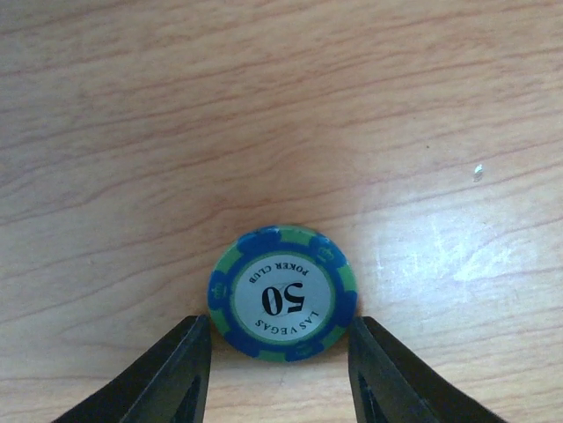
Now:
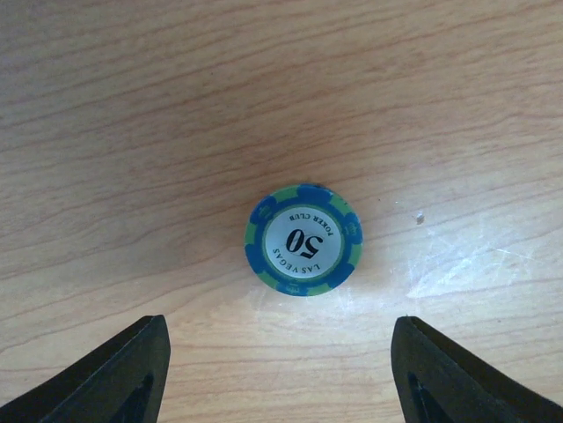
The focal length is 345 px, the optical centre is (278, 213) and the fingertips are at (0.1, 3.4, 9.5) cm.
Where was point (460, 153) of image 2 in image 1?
[538, 85]
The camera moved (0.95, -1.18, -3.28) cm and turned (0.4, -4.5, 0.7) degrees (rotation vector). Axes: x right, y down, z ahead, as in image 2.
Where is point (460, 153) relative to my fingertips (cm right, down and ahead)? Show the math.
Same point in image 1: (538, 85)
Lens distortion: small
Corrected for the turn = (538, 85) rotated by (-0.4, 4.5, -0.7) degrees = (581, 76)
Parallax in x = 581 - 460 = 121 px
Pixels from centre = 581 - 278 = 303 px
Depth = (focal length * move right - pixels from centre * move ahead) / parallax = (345 * 0.95 - 303 * (-3.28)) / 121 = (327.75 - (-993.84)) / 121 = 1321.59 / 121 = 10.9 cm
Right of the camera = (x - centre x) * depth / focal length = (460 - 278) * 10.9 / 345 = 5.8 cm
Down from the camera = (y - centre y) * depth / focal length = (153 - 213) * 10.9 / 345 = -1.9 cm
Offset = (right, down, depth) - fingertips = (5.8, -1.9, 10.9) - (0.1, 3.4, 9.5) = (5.7, -5.3, 1.4) cm
Between the fingers? no
